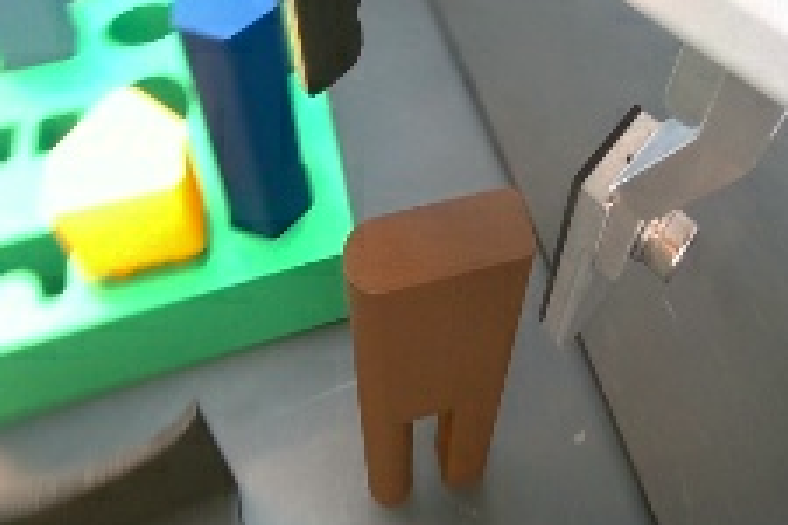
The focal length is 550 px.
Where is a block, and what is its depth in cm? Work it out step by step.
Location: (229, 15)
Edges: (203, 102), (286, 89)
Apparent size = √((286 - 203)² + (102 - 89)²) = 84 px
Actual size ≈ 3.8 cm
Distance = focal length · actual size / apparent size = 550 · 3.8 / 84 = 24.9 cm
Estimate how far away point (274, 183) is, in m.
0.286
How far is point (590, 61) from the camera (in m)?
0.354
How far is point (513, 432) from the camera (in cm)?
31.1
